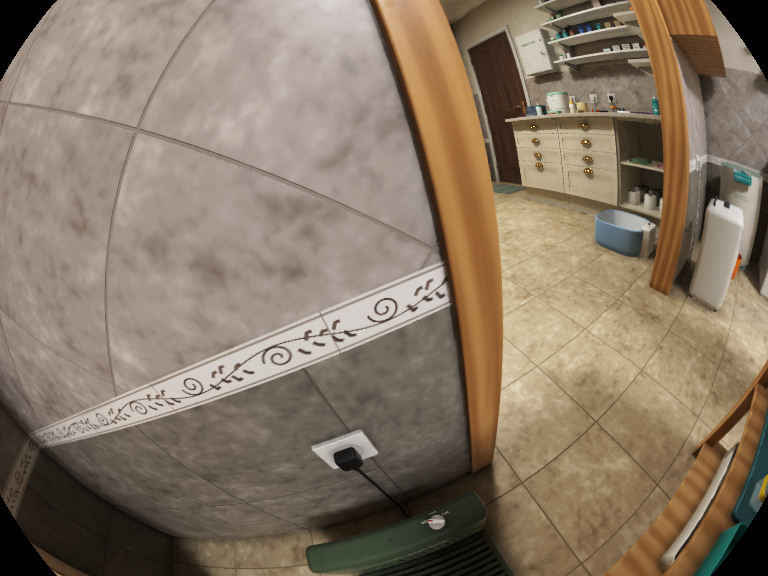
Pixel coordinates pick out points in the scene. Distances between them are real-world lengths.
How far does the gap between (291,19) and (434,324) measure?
0.35 metres

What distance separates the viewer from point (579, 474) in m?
0.44

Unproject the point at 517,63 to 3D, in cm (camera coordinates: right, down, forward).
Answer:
(147.3, -247.7, 187.5)

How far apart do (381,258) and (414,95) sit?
15.6 cm

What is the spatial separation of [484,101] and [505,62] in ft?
2.36

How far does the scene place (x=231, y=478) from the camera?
32.9 cm

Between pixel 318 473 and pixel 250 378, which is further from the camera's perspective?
pixel 318 473

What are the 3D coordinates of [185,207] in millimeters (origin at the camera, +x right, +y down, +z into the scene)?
(-171, -69, 174)

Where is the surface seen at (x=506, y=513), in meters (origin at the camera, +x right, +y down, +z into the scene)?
(0.310, 0.571, 0.439)

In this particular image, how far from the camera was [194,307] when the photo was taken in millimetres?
210

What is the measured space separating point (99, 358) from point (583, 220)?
253.2 centimetres

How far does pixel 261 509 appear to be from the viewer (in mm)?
402

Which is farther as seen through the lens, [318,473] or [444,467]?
[444,467]

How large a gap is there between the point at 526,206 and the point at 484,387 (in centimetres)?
238.4

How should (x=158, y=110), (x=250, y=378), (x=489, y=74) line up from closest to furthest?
(x=158, y=110)
(x=250, y=378)
(x=489, y=74)

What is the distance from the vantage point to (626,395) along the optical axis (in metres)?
0.55

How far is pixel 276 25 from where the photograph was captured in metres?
0.13

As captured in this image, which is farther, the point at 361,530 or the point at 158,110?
the point at 361,530

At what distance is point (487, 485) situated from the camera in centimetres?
52.7

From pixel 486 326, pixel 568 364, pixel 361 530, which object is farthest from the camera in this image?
pixel 568 364

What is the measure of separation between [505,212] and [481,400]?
2221 millimetres

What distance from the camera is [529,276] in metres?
1.27

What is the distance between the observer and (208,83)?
13.6cm
